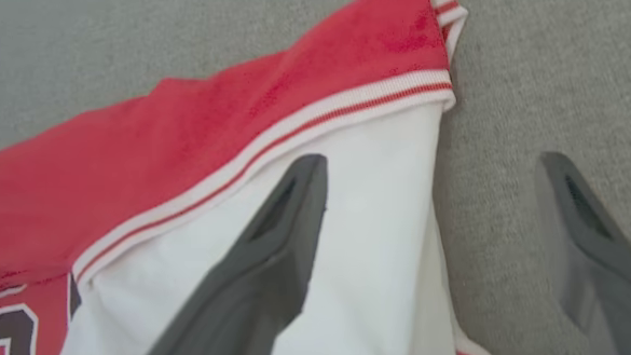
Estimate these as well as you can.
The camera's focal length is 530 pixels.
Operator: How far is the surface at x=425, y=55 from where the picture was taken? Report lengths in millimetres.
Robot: 183 mm
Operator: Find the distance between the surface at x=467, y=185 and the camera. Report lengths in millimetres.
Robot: 183 mm
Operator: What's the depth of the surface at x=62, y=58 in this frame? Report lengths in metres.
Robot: 0.330 m
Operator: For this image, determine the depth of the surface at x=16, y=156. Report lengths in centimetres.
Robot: 28.9 cm
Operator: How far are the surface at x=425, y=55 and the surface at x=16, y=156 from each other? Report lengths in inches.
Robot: 8.2 in
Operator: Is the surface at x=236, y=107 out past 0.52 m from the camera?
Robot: No
